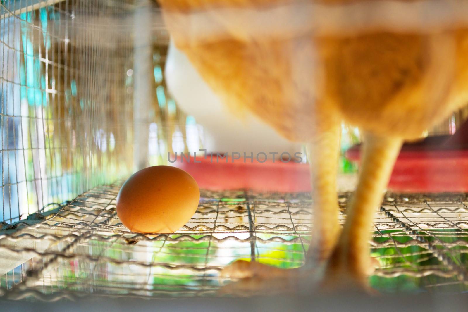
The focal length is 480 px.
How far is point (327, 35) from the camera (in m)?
0.228
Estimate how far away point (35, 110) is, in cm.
38.2
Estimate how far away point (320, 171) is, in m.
0.255
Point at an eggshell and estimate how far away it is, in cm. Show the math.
Location: (158, 200)
Endpoints: (117, 211), (198, 188)
Span in the image = sqrt((198 - 117)^2 + (211 - 188)^2) = 84 px
True span ≈ 5.6 cm
Distance = focal length * true span / span in the image = 480 * 5.6 / 84 = 32.0 cm
